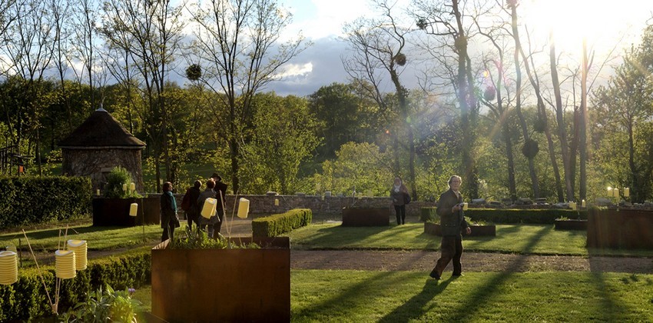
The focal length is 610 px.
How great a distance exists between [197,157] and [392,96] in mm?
18554

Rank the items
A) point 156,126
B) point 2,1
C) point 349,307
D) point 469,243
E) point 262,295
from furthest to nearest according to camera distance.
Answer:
point 156,126 → point 2,1 → point 469,243 → point 349,307 → point 262,295

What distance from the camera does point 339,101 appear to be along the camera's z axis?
6956 centimetres

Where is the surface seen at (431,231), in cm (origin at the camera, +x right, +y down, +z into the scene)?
(290, 194, 1683)

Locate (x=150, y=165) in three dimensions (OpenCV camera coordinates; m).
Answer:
(-12.05, 0.29, 41.81)

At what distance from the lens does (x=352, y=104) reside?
6869cm

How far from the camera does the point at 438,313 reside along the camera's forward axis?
24.3 feet

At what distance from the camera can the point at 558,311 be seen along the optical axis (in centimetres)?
746

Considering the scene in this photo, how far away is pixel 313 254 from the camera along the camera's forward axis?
1355 cm

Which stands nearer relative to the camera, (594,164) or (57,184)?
(57,184)

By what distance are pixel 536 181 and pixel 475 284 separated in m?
22.2

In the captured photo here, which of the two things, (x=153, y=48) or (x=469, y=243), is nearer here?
(x=469, y=243)

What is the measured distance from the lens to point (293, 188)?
105ft

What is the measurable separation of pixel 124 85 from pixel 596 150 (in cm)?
3266

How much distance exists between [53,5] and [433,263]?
35.2m

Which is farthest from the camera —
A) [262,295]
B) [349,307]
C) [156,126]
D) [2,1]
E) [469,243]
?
[156,126]

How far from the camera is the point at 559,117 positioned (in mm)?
29750

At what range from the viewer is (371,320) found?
7.12m

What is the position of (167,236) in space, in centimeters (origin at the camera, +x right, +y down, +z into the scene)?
(-384, 180, 1466)

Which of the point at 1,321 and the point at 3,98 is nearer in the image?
the point at 1,321

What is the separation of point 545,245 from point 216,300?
34.3 ft

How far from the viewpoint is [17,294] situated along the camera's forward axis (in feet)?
23.9

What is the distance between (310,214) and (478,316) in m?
15.3
